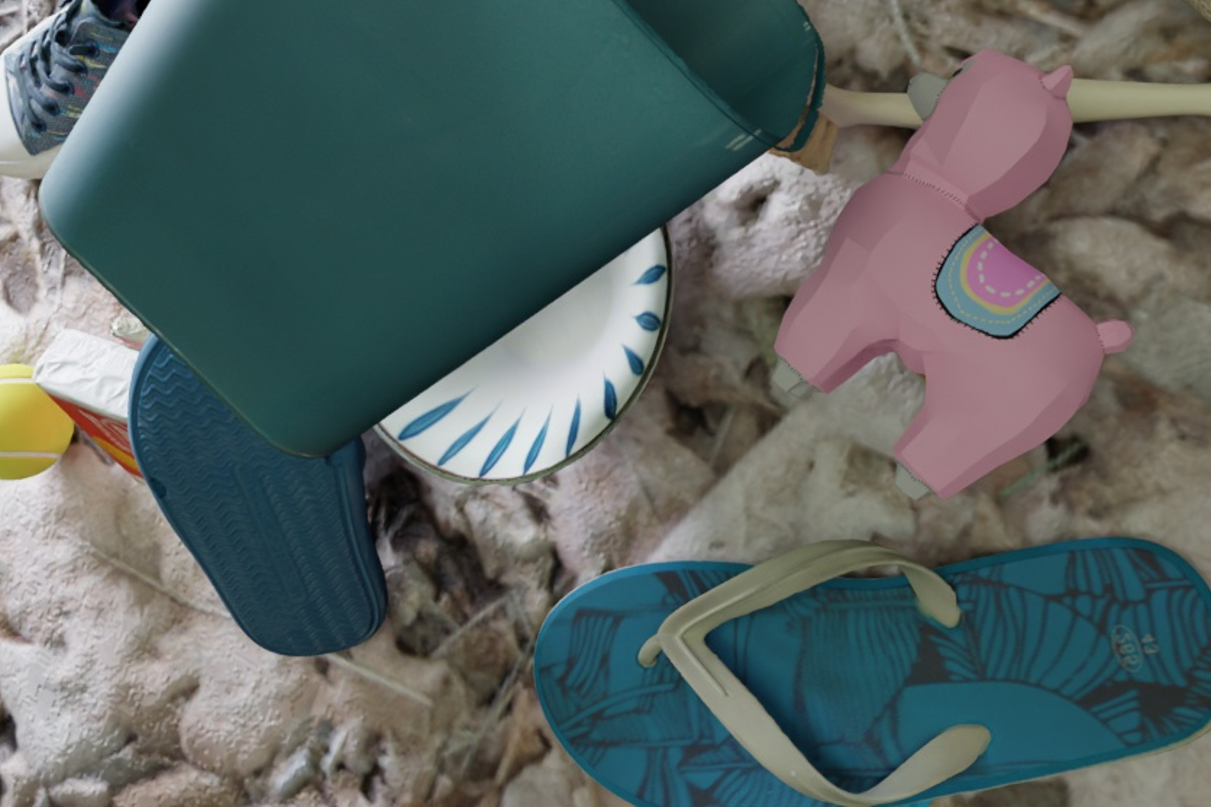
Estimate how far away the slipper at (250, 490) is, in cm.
64.0
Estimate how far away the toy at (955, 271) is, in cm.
49.8
